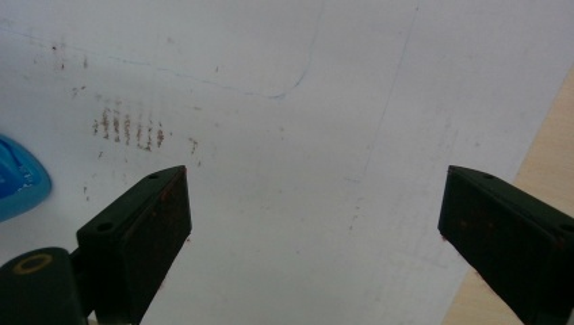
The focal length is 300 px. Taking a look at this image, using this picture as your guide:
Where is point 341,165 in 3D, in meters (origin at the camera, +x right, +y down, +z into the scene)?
(0.051, 0.003, 0.273)

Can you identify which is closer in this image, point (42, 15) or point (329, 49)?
point (329, 49)

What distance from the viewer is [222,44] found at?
25.9 cm

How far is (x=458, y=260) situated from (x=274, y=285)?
18.6cm

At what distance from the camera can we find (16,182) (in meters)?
0.301

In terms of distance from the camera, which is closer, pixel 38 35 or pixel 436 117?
pixel 436 117

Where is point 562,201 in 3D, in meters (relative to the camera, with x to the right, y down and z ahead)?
(0.244, 0.034, 0.258)

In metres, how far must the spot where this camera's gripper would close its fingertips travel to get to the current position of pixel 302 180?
0.170

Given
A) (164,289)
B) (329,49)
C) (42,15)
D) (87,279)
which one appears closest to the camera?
(87,279)

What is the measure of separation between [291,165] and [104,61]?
0.203m

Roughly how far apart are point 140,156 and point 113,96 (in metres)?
0.063

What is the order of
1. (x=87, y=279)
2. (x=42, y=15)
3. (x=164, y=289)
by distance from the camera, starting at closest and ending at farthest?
1. (x=87, y=279)
2. (x=42, y=15)
3. (x=164, y=289)

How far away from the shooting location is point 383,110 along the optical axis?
0.839ft

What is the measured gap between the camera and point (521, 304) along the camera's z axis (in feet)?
0.217

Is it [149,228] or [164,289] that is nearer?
[149,228]

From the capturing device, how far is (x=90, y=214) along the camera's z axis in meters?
0.325

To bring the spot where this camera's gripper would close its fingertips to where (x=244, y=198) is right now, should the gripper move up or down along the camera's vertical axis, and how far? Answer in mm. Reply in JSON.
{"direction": "down", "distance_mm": 29}

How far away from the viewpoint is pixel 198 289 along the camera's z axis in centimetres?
33.2

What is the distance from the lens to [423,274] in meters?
0.290

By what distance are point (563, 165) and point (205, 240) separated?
34.0 centimetres

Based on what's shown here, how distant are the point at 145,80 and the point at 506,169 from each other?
0.337 metres

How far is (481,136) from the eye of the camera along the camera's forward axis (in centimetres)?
25.0

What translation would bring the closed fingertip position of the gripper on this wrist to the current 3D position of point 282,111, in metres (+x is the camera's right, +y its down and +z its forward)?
(-0.013, -0.053, 0.156)

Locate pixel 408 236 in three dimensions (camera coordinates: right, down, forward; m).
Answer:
(0.117, 0.071, 0.282)

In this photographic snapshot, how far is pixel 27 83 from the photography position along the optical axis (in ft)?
0.962

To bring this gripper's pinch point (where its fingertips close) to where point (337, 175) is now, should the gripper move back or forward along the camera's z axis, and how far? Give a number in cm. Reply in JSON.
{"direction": "forward", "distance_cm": 16.4}

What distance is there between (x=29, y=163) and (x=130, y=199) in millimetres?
325
